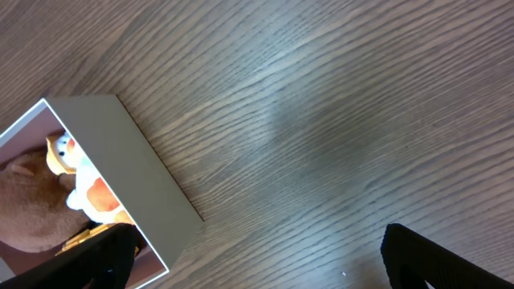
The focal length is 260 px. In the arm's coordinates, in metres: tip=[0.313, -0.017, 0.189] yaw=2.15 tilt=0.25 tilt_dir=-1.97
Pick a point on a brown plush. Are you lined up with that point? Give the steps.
Brown plush: at (40, 223)
Going straight down, the gripper lands at: (281, 135)
Offset right in the picture ≈ -0.259 m
Offset up in the picture ≈ -0.094 m
Picture right, in the arm's axes = (cos(yaw), sin(yaw)) = (cos(2.15), sin(2.15)) = (-0.547, 0.837)
Picture up, in the arm's axes = (-sin(yaw), cos(yaw)) = (-0.837, -0.547)
Move = offset right · picture right + offset up · picture up = -0.259 · (-0.547, 0.837) + (-0.094) · (-0.837, -0.547) = (0.220, -0.165) m
Goal = tip + move = (0.313, -0.017) + (0.220, -0.165) = (0.533, -0.182) m
Length of the move = √(0.220² + (-0.165)²) = 0.275 m
Lined up (within 0.02 m)? 0.275 ≥ 0.02, so no
